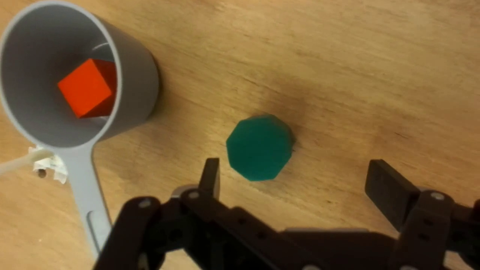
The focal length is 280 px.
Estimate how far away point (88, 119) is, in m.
0.21
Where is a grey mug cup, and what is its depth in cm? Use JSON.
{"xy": [138, 78], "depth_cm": 17.2}
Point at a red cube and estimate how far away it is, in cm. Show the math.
Pixel: (85, 89)
Opposite edges: (86, 60), (88, 117)
Size in pixels = sqrt((88 - 86)^2 + (117 - 60)^2) = 57 px
True size ≈ 3.7 cm
Distance from the camera = focal length * true size / size in pixels = 280 * 3.7 / 57 = 18.2 cm
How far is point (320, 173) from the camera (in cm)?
19.4
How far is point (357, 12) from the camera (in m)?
0.17
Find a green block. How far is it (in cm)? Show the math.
Pixel: (258, 147)
Opposite edges: (233, 129), (286, 164)
Size in pixels = sqrt((286 - 233)^2 + (164 - 129)^2) = 64 px
True size ≈ 3.7 cm
Distance from the camera = focal length * true size / size in pixels = 280 * 3.7 / 64 = 16.2 cm
